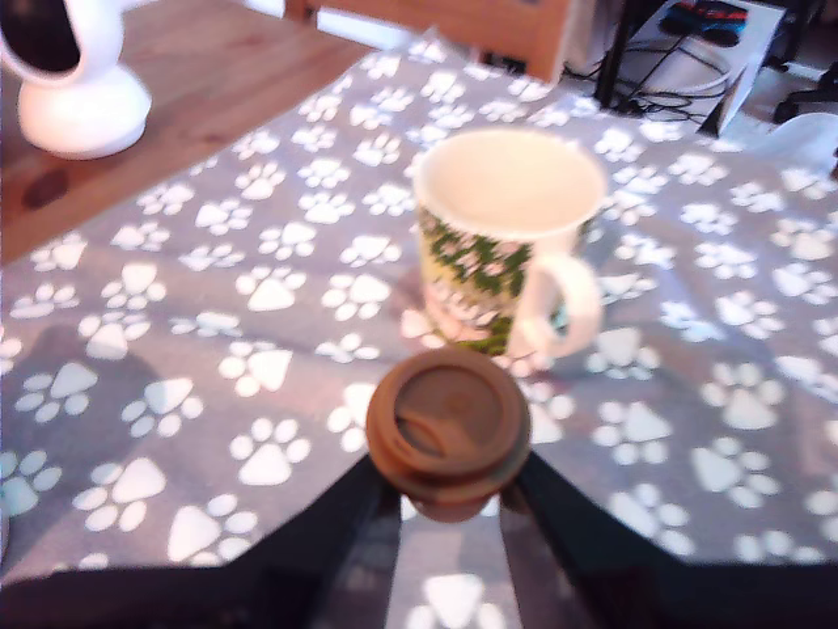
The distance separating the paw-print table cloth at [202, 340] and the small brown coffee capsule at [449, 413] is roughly 19.3 centimeters.
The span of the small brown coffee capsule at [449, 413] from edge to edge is 2.8 centimeters.
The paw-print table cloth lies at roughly 26.8 centimeters from the camera.
